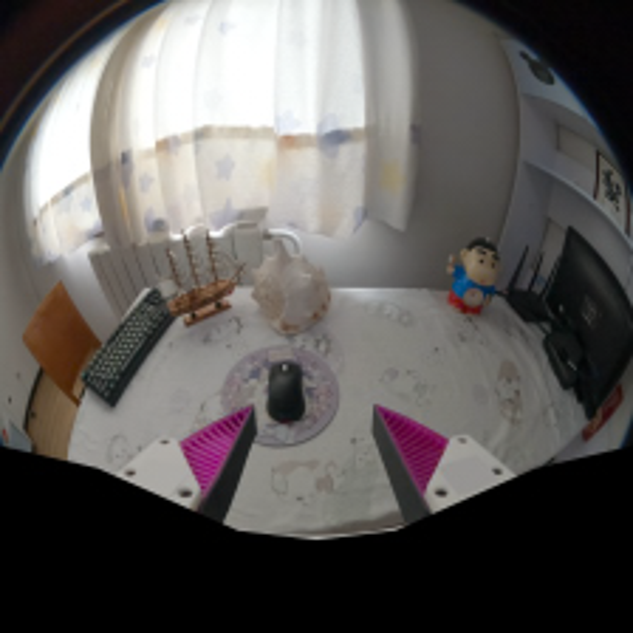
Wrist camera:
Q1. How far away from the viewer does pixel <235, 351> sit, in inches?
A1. 20.4 inches

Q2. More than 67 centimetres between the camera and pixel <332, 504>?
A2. no

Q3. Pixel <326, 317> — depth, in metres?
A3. 0.611 metres

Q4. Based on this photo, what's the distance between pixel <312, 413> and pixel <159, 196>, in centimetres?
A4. 86.3 centimetres

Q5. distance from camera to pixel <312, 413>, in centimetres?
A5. 42.0 centimetres

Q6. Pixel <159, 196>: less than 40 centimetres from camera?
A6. no

